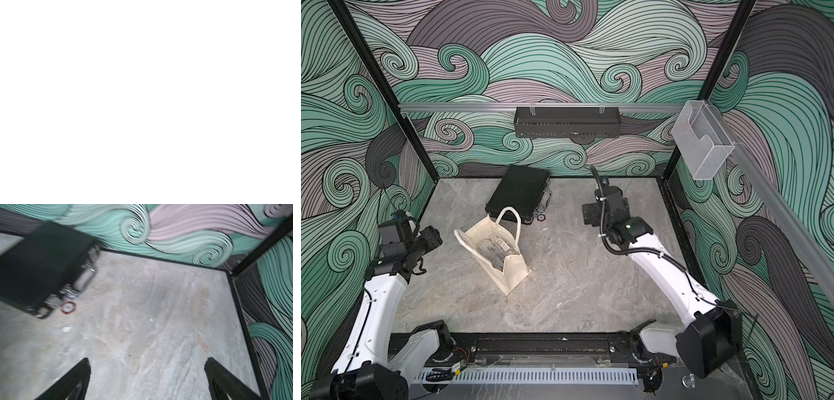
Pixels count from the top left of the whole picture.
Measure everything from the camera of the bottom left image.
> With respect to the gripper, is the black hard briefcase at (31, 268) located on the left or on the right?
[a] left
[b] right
a
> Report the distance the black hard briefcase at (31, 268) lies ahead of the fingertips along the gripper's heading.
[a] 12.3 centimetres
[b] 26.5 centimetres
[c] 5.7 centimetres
b
